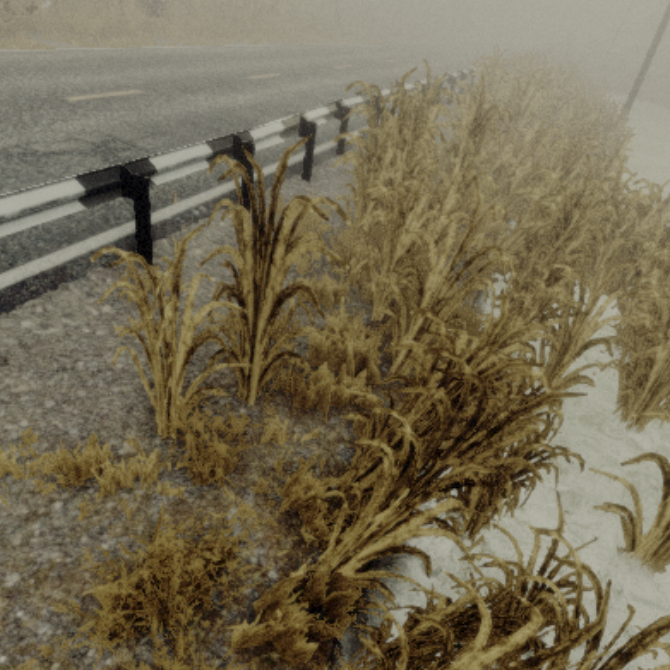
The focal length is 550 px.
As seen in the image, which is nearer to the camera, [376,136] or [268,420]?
[268,420]

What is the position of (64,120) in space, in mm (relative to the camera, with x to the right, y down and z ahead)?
(-3916, -3108, 8806)

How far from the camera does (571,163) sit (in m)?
8.84

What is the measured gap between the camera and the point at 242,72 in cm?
1511

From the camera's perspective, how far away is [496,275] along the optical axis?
26.3 feet

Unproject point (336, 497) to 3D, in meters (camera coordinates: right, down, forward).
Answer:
(0.02, 1.11, 3.65)

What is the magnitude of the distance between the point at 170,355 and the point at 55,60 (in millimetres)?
11753

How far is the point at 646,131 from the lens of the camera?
31.2 metres

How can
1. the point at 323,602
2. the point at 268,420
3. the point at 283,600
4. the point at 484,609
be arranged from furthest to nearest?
1. the point at 268,420
2. the point at 323,602
3. the point at 283,600
4. the point at 484,609

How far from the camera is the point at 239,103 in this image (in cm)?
1201

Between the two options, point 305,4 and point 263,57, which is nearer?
point 263,57

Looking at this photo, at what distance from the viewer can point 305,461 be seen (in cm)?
391

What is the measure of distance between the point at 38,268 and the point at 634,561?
5616 millimetres

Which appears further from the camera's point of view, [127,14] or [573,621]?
[127,14]

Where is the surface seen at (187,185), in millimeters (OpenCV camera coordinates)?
(-1900, -1940, 7675)

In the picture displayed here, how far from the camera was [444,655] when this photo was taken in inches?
92.7

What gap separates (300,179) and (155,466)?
21.6 ft

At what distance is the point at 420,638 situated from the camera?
2719 millimetres

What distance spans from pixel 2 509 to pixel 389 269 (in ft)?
12.0

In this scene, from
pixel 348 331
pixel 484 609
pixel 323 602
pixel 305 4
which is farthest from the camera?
pixel 305 4

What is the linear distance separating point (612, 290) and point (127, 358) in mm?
6255
